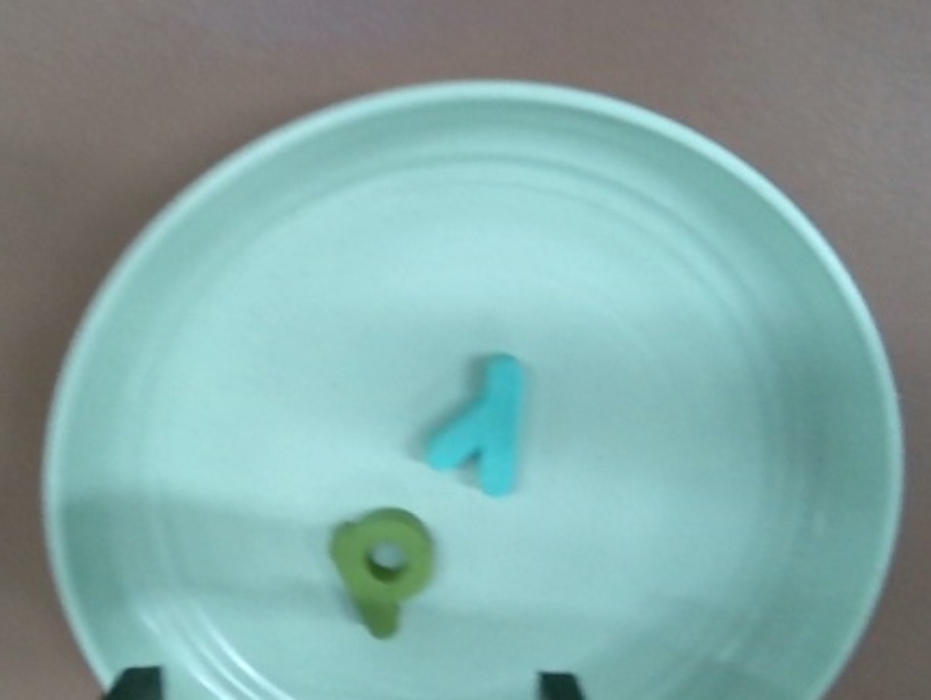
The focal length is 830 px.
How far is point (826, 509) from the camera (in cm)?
20.3
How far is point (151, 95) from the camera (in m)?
0.19
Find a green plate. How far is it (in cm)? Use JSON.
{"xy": [685, 552], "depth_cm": 21.9}
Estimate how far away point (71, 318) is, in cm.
20.3
